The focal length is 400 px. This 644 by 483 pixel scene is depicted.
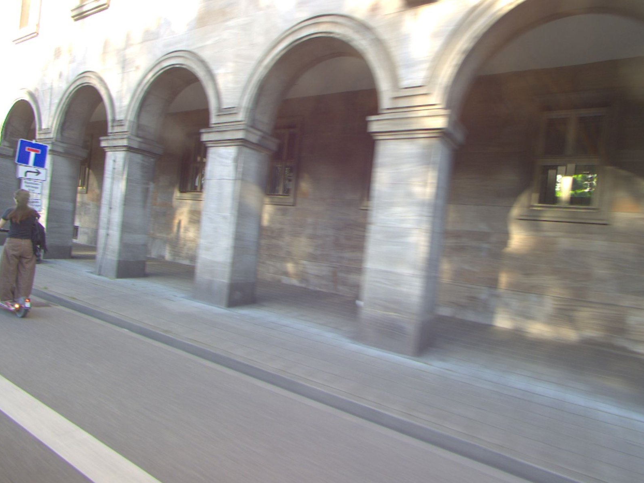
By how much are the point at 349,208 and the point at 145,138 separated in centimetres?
509

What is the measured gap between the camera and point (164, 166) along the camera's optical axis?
14344mm

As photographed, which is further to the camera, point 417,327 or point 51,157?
point 51,157

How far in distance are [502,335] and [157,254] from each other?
11667mm

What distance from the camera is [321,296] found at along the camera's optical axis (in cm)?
954

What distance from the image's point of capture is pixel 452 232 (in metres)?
8.46

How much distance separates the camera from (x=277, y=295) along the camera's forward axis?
9.17 metres

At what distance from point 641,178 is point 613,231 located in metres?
0.98

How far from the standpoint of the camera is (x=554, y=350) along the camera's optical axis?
635 centimetres

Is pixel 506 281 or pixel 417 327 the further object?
pixel 506 281

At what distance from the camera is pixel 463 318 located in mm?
8192

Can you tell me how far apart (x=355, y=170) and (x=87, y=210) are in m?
12.7

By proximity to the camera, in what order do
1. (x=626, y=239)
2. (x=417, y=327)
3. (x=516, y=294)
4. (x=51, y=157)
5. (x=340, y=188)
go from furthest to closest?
(x=51, y=157) > (x=340, y=188) > (x=516, y=294) > (x=626, y=239) > (x=417, y=327)

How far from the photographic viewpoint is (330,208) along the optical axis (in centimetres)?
1028

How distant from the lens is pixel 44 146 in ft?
35.3

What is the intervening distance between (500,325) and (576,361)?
2063 mm

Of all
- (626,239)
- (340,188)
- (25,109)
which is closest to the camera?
(626,239)

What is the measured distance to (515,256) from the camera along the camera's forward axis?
771 centimetres

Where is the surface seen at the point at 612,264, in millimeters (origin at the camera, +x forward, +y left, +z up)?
(6797, -5217, -394)

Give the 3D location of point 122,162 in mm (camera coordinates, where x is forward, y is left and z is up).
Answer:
(9428, 4521, 1736)

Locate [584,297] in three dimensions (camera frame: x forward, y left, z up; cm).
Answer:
(700, -484, -99)

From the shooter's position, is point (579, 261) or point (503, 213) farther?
point (503, 213)

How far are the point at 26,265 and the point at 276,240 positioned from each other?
6.12 m
